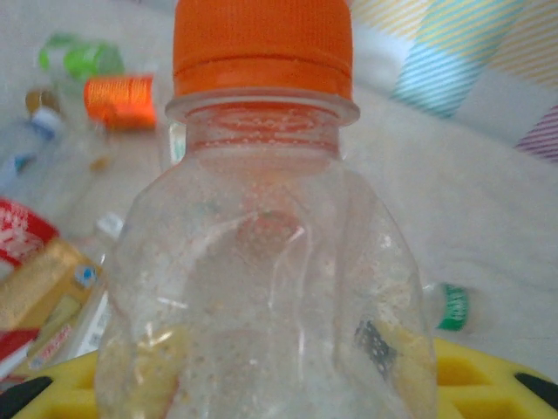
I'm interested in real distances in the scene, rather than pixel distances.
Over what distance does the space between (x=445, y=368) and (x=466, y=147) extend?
0.44 meters

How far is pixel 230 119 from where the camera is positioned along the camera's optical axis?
8.1 centimetres

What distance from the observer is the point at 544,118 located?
407mm

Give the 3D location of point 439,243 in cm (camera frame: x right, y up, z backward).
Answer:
(17.5, -3.4, -36.1)

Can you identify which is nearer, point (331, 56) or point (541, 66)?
point (331, 56)

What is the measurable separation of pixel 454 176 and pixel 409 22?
190 millimetres

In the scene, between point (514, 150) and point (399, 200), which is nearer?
point (399, 200)

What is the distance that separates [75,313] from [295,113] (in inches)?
10.52

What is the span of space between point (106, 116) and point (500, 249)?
1.482 feet

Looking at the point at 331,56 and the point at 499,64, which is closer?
the point at 331,56

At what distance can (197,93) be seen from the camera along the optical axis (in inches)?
3.13

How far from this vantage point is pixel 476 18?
1.200 ft

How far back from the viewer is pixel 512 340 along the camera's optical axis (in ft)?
1.03

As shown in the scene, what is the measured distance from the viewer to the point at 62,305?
0.26 metres

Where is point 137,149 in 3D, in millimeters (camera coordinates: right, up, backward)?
(-163, 72, -405)

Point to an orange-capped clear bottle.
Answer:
(261,262)

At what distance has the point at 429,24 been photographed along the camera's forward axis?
392 millimetres

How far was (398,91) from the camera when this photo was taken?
0.47m
